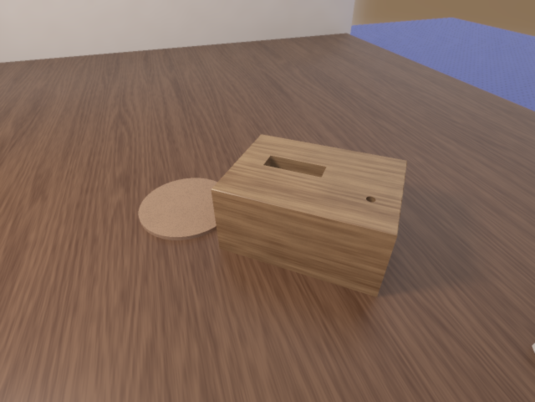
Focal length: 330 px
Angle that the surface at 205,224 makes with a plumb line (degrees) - 90°
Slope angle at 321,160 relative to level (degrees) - 0°
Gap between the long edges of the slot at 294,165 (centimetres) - 1.6 centimeters
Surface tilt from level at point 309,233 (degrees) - 90°
